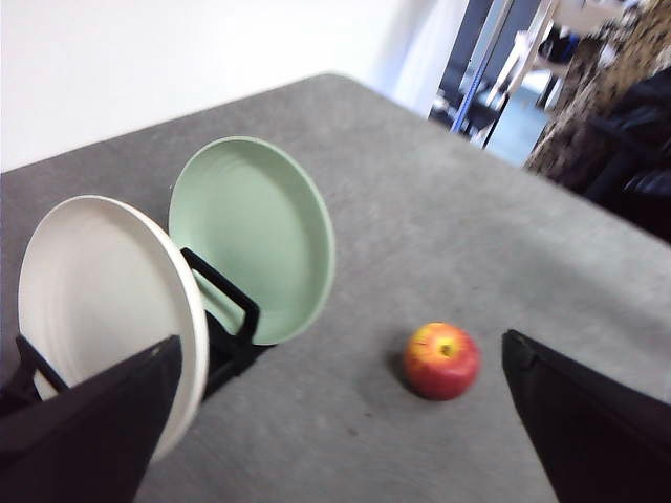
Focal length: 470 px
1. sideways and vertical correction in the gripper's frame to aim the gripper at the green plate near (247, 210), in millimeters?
left: 96 millimeters, then down: 55 millimeters
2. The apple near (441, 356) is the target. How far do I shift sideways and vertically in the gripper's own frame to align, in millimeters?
right: 94 millimeters, then down: 185 millimeters
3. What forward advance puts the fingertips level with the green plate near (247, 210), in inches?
about 13.9 inches
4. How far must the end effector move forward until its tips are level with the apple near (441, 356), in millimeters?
about 291 millimeters
